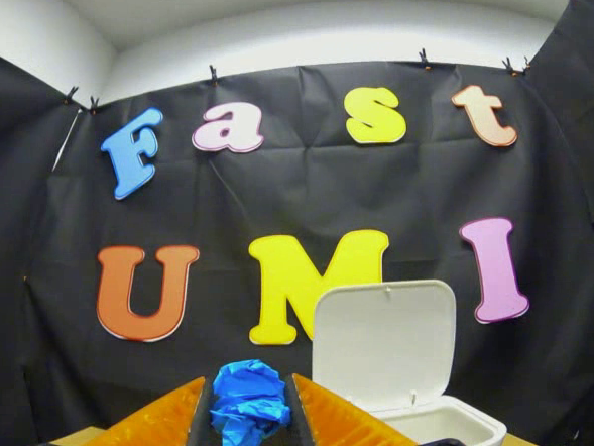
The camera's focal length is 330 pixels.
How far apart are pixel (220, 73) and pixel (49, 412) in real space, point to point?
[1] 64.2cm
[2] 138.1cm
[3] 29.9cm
[2] 138.1cm
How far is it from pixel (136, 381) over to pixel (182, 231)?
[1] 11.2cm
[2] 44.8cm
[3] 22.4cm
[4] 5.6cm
[2] 44.8cm
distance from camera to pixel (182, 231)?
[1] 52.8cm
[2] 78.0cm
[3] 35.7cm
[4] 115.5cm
[2] 78.0cm
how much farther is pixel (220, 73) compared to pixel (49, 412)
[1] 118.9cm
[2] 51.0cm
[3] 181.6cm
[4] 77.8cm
[2] 51.0cm
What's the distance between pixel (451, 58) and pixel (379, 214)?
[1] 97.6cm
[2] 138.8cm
[1] 97.6cm
